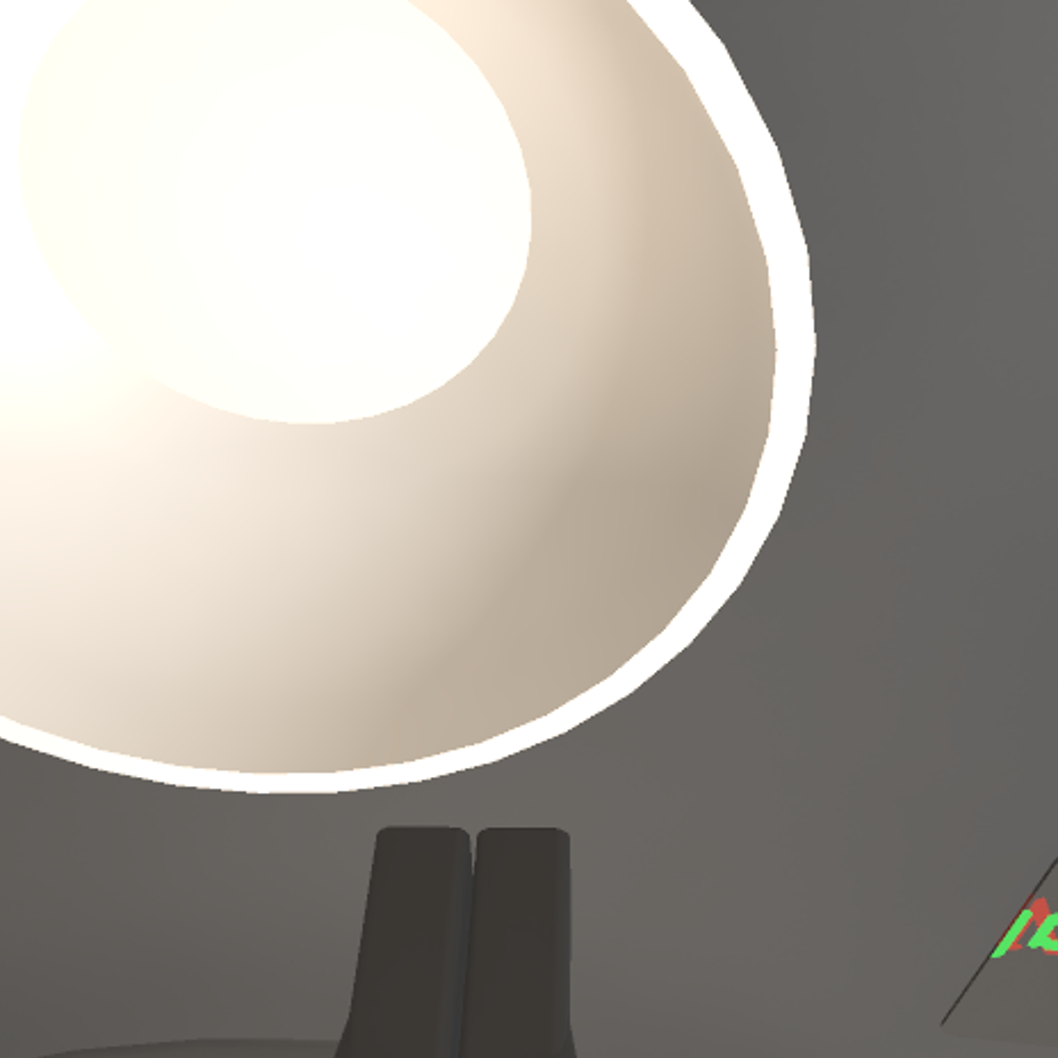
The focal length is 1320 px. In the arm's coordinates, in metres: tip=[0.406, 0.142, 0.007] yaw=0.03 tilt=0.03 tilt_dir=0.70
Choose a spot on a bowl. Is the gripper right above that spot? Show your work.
Bowl: pixel (210, 356)
Going straight down, the gripper lands at: (484, 761)
Gap right in the picture ≈ -0.029 m
Gap up in the picture ≈ 0.028 m
Picture right, in the arm's axes = (cos(yaw), sin(yaw)) = (cos(0.03), sin(0.03)) = (1.000, 0.030)
Picture up, in the arm's axes = (-sin(yaw), cos(yaw)) = (-0.030, 1.000)
Move = gap right × picture right + gap up × picture up = -0.029 × (1.000, 0.030) + 0.028 × (-0.030, 1.000) = (-0.030, 0.027) m
Target = tip + move = (0.406, 0.142) + (-0.030, 0.027) = (0.376, 0.169) m
Length of the move = √((-0.030)² + 0.027²) = 0.040 m
Lined up (within 0.02 m)? 0.040 ≥ 0.02, so no
